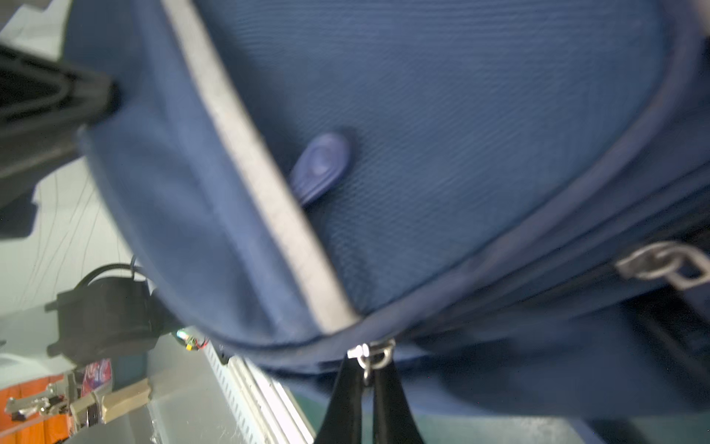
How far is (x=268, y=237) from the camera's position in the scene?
0.232 feet

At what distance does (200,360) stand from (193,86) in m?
0.510

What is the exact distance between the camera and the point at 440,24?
63 mm

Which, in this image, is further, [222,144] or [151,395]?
[151,395]

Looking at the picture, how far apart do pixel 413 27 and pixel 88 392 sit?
1032 mm

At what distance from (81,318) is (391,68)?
1.345ft

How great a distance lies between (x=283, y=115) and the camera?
75 mm

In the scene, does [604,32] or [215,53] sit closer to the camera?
[604,32]

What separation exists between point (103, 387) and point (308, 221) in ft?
3.094

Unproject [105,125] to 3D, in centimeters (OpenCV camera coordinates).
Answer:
(-9.4, -3.1, 9.1)

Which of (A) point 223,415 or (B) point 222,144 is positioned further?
(A) point 223,415

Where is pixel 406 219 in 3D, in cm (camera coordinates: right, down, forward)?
(1.1, 0.1, 6.3)

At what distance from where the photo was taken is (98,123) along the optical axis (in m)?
0.091

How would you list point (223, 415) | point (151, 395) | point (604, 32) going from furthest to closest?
1. point (151, 395)
2. point (223, 415)
3. point (604, 32)

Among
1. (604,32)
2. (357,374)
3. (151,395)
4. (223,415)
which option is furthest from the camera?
(151,395)

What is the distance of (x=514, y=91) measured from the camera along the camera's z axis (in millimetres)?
56

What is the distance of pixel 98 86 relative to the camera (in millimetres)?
86

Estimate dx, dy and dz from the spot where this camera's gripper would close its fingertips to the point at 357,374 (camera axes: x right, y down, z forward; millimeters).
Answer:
(-1, -5, -19)

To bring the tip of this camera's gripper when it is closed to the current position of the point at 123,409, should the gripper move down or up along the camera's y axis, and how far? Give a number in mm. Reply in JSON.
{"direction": "down", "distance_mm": 388}

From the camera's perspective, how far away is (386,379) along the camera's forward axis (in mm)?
71

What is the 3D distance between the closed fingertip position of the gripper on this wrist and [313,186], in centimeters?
6.5

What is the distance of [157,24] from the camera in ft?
0.290

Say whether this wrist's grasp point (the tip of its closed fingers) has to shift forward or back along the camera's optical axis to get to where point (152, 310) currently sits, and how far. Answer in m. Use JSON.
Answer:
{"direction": "forward", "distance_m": 0.234}

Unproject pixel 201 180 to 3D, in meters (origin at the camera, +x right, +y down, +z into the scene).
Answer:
(-0.051, -0.011, 0.079)

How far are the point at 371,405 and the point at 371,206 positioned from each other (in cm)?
5.0

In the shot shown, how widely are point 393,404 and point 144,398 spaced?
2.938ft

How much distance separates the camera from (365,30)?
7.0 cm
